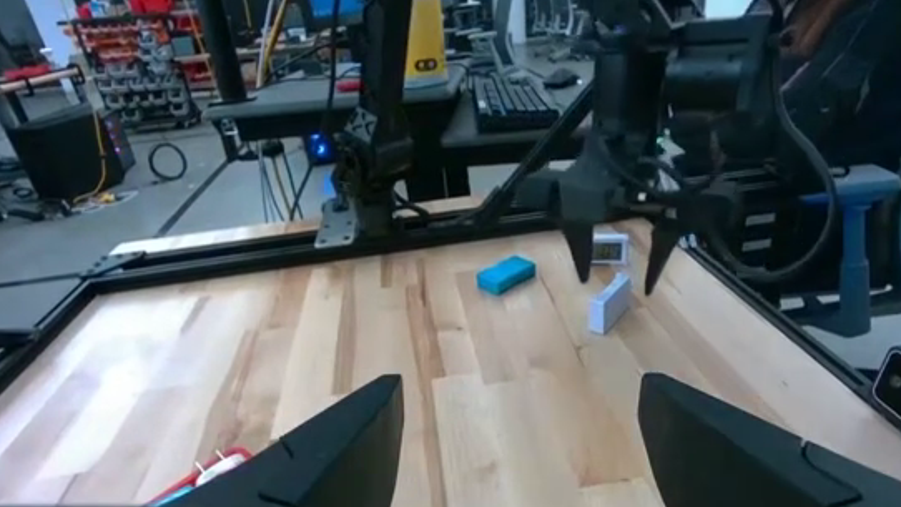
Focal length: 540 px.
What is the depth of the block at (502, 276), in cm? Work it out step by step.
Actual size ≈ 6.7 cm
Opposite edges: (479, 288), (531, 262)
Size in pixels = √((531 − 479)² + (288 − 262)²) = 58 px
Distance from the camera = focal length × actual size ÷ size in pixels = 540 × 6.7 ÷ 58 = 62.4 cm
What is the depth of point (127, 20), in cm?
451.2
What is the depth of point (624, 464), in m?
0.37
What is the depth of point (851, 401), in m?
0.40
